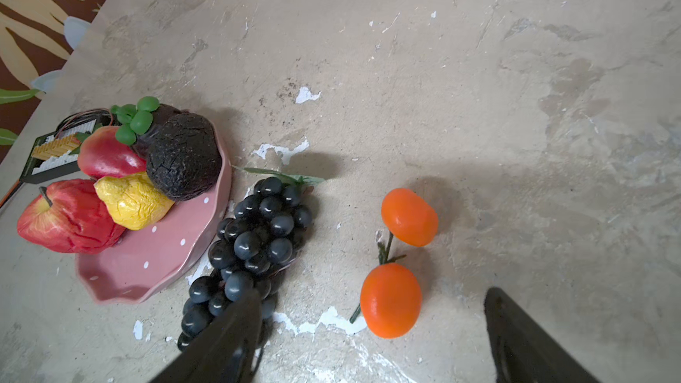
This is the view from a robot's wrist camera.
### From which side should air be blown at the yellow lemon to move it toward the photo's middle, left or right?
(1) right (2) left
2

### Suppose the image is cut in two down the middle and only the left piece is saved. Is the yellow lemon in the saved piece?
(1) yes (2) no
1

